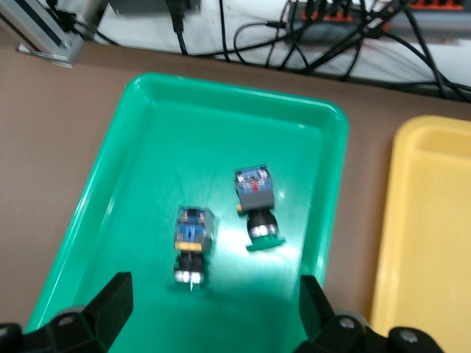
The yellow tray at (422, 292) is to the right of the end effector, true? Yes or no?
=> Yes.
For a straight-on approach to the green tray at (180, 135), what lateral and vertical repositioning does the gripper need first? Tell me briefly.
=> 53 mm to the left and 89 mm up, roughly.
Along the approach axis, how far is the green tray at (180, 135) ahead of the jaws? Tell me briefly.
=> Roughly 177 mm ahead of the tips.
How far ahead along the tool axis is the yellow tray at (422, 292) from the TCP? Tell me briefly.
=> Around 88 mm to go.
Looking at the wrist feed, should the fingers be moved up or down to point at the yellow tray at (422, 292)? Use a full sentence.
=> Shift down, then it points at the yellow tray at (422, 292).
